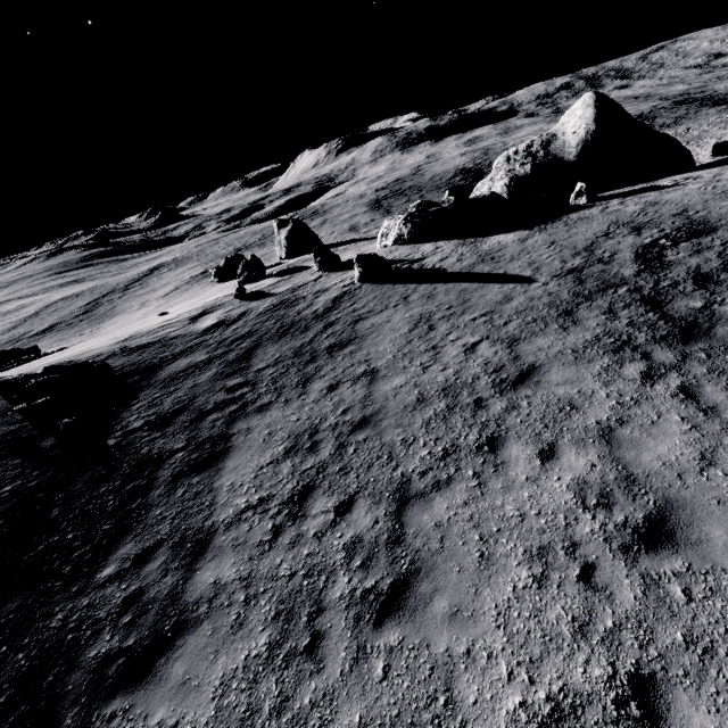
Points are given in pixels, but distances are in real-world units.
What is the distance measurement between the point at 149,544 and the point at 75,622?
1524 millimetres

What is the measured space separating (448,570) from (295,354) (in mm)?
8825

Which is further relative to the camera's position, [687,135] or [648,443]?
[687,135]

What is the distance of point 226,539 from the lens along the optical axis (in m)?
7.26

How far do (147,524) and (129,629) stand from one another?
2.12 metres

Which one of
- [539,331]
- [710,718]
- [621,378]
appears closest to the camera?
[710,718]

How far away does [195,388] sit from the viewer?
12211mm

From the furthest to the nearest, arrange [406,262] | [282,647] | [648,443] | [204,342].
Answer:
[406,262] → [204,342] → [648,443] → [282,647]

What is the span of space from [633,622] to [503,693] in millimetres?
1909

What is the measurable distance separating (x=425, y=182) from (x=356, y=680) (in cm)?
7487

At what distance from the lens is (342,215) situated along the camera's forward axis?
6250 centimetres

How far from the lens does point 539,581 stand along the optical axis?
5.34m

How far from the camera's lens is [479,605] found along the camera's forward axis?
5.29 meters

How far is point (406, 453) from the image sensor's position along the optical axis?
7977 millimetres

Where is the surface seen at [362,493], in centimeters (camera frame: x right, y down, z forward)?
(-3, 263, 740)

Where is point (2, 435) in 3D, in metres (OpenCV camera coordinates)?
(-11.36, 2.24, 11.45)

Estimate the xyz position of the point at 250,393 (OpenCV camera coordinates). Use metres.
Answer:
(-3.57, 0.91, 11.48)

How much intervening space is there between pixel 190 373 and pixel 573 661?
510 inches

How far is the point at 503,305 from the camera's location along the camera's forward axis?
40.3 ft

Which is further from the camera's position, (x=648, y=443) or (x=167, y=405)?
(x=167, y=405)

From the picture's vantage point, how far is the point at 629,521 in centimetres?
572

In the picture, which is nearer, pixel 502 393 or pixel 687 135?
pixel 502 393

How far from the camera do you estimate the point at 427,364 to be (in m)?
10.5
